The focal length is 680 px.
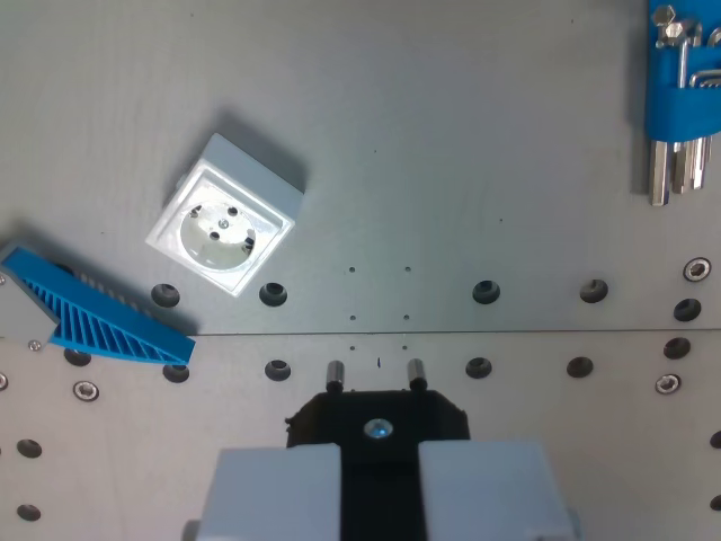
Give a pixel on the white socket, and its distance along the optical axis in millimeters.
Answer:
(225,216), 388 millimeters

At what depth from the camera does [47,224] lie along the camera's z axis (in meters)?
0.425

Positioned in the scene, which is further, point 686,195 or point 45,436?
point 45,436

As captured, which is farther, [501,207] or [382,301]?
[382,301]

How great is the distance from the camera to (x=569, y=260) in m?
0.441

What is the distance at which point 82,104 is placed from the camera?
39.2 centimetres

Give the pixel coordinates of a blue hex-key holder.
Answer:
(679, 94)

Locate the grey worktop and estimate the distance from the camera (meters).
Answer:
(451,168), 0.411 meters

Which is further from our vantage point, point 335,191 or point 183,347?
point 183,347

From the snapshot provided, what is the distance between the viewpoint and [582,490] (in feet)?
1.744

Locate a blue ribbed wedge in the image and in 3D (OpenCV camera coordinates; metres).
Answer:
(96, 316), at (-0.159, 0.026, 0.416)

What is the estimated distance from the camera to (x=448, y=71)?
1.266 ft

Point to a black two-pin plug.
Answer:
[377,411]

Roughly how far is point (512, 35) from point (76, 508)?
0.458m

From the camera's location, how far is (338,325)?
1.506 ft

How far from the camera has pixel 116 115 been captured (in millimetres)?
395

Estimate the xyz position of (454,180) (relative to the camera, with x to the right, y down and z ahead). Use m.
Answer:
(0.054, -0.055, 0.415)

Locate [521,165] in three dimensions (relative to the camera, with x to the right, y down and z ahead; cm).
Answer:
(9.2, -6.3, 41.1)

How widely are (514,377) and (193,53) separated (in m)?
0.292

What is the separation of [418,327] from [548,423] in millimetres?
126

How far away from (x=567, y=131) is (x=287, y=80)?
0.162 metres

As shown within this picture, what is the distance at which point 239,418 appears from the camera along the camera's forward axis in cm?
49.3
